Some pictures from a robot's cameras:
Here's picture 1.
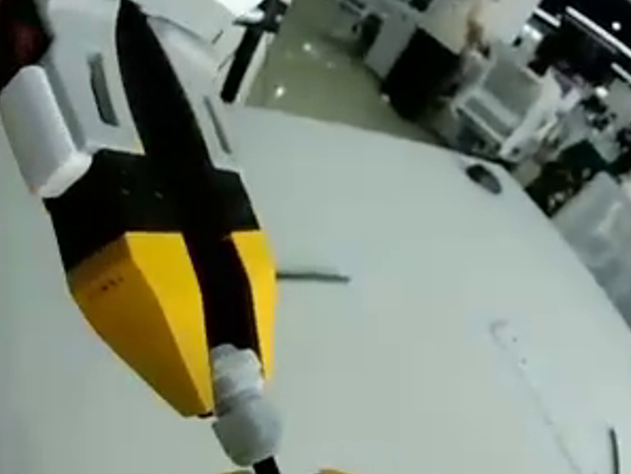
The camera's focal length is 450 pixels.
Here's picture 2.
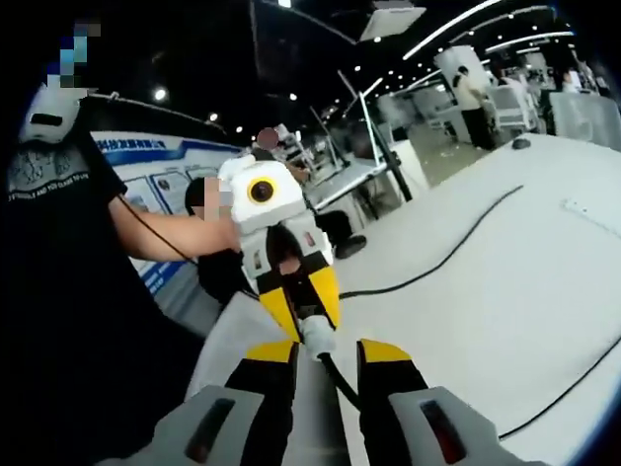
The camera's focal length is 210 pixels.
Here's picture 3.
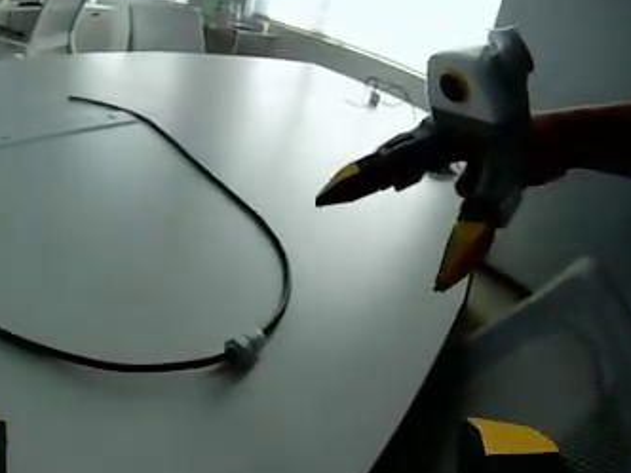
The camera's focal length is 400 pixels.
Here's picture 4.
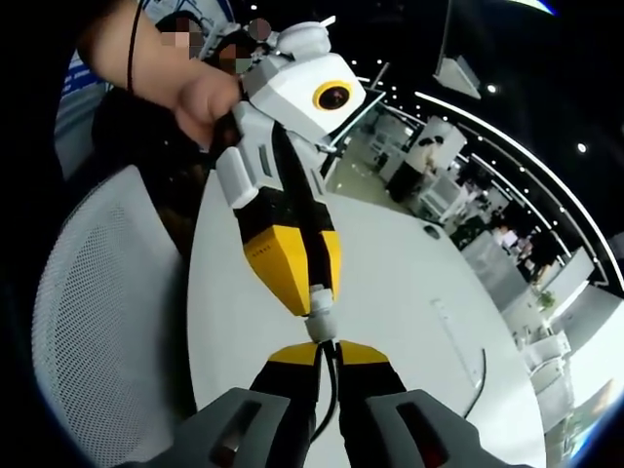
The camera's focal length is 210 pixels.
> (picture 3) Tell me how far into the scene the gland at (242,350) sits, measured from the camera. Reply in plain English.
Approximately 283 millimeters.
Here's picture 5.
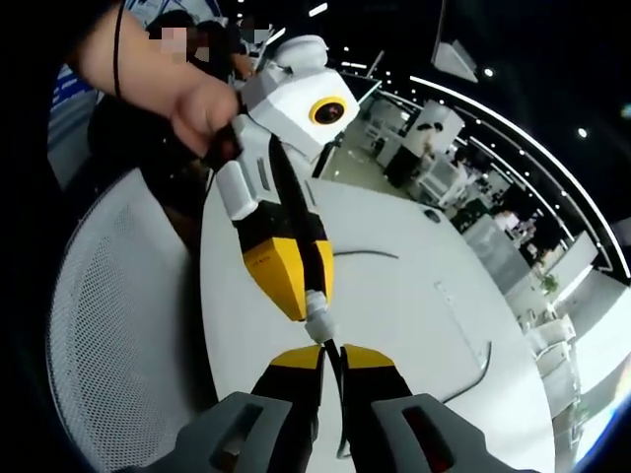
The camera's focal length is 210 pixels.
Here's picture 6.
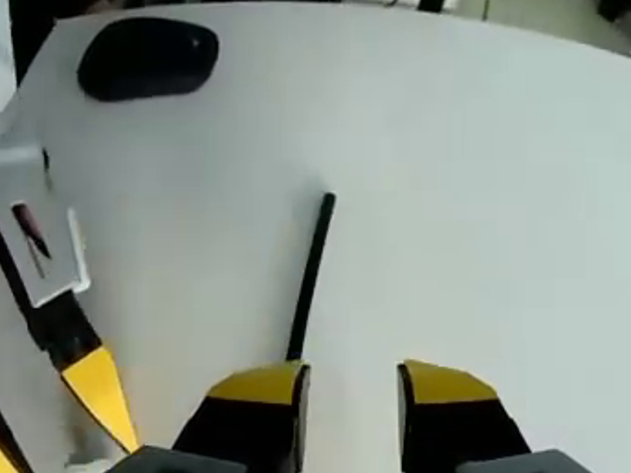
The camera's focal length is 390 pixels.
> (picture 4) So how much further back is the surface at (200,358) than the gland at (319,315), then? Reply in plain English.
The surface at (200,358) sits 80 millimeters further back.
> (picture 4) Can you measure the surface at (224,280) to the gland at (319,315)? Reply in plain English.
Looks like 236 millimeters.
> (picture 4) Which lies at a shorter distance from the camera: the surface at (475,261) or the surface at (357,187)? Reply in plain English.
The surface at (475,261) is nearer.
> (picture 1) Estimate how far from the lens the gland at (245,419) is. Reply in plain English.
112 millimeters from the camera.
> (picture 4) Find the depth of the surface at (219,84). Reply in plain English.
The camera is 110 millimeters from the surface at (219,84).
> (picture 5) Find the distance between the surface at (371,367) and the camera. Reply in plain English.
That's 76 millimeters.
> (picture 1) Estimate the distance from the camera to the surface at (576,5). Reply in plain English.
That's 4218 millimeters.
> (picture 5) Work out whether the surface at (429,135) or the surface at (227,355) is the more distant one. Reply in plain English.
The surface at (429,135) is the more distant one.
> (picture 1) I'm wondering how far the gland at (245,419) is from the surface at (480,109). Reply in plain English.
~2903 millimeters
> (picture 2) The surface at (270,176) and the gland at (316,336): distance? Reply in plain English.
roughly 140 millimeters
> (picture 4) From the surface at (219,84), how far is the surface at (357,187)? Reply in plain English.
About 3023 millimeters, straight-line.
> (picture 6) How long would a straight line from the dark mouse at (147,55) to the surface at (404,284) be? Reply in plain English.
Around 202 millimeters, point to point.
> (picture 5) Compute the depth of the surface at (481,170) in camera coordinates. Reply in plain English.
It's 2800 millimeters away.
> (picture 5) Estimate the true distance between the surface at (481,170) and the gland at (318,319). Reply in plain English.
They're about 4140 millimeters apart.
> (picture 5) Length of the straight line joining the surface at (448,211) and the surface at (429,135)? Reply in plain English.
Close to 1290 millimeters.
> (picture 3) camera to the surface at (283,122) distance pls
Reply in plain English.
882 millimeters or so.
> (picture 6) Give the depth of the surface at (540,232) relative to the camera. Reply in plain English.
The depth is 211 millimeters.
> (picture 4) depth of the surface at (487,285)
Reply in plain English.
817 millimeters, roughly.
